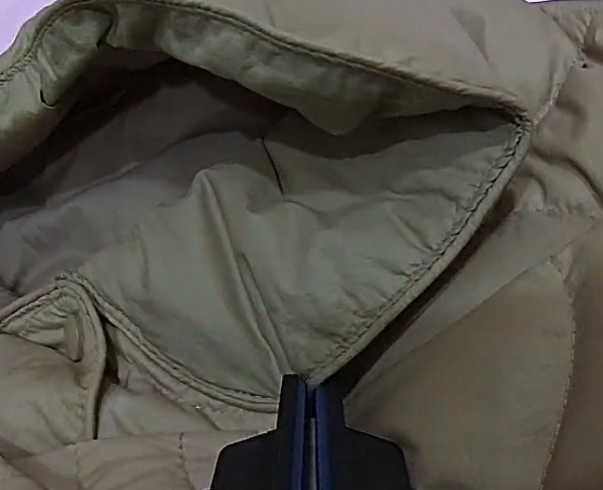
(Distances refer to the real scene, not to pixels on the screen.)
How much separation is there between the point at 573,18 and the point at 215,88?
103mm

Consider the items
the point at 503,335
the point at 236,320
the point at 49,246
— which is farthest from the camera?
the point at 49,246

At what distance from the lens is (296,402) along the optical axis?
0.334 feet

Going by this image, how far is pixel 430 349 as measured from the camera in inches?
4.34

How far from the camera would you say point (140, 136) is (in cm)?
16.8

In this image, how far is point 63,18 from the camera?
0.419 ft

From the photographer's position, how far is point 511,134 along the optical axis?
11.3 cm

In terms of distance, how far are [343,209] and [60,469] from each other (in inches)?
3.38

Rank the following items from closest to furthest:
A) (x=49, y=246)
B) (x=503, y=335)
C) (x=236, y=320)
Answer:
(x=503, y=335) → (x=236, y=320) → (x=49, y=246)

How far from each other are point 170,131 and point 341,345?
86 mm

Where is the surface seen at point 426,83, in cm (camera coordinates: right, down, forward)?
(2.4, -3.2, 10.9)

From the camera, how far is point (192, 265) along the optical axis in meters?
0.134

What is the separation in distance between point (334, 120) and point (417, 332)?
4.8cm

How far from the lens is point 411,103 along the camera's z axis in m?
0.116

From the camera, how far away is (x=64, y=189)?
0.594 ft

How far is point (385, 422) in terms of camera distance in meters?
0.106

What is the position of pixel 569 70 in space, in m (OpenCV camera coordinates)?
(0.067, -0.045, 0.132)

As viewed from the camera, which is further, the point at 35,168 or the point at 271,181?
the point at 35,168

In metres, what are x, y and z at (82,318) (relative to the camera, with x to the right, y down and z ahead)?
(-0.059, 0.019, 0.147)

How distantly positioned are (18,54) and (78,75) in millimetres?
20

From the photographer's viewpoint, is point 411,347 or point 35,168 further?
point 35,168

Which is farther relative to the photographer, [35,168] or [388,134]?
[35,168]
